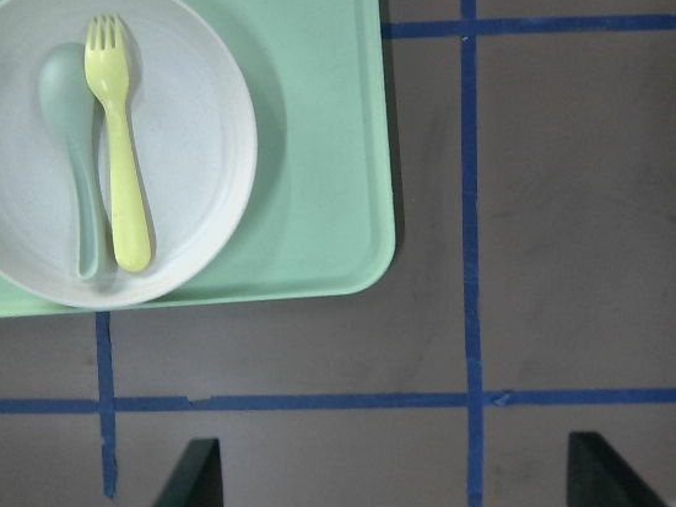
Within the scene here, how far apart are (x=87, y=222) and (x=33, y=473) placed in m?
0.17

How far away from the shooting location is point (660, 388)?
37.1 centimetres

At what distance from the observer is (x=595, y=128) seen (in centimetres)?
35.8

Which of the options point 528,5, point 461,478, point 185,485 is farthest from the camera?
point 461,478

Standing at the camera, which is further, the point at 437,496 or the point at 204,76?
the point at 437,496

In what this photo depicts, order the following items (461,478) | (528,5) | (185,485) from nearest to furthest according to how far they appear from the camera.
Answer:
(185,485)
(528,5)
(461,478)

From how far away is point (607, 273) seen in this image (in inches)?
14.40

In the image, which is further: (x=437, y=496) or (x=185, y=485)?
(x=437, y=496)

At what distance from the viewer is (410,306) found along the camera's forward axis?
1.221 ft

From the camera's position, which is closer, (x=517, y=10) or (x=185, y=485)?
(x=185, y=485)

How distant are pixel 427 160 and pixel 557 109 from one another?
0.09 m

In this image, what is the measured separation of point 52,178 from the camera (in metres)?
0.37

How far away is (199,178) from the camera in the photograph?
0.37m

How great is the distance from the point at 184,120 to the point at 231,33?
0.207 ft

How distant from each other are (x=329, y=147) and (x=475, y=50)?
11.1 cm

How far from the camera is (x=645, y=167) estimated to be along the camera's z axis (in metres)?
0.36

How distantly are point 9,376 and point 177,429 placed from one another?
0.12 metres

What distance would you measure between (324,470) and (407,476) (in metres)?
0.06

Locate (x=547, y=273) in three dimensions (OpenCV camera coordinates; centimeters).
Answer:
(13.6, 1.3, 36.7)

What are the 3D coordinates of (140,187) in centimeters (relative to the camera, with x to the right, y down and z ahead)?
(-12.7, -4.3, 36.9)

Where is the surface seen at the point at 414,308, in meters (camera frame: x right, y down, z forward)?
(0.050, 0.036, 0.372)

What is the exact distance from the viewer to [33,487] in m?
0.39

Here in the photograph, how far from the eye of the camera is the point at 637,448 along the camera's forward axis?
375 mm
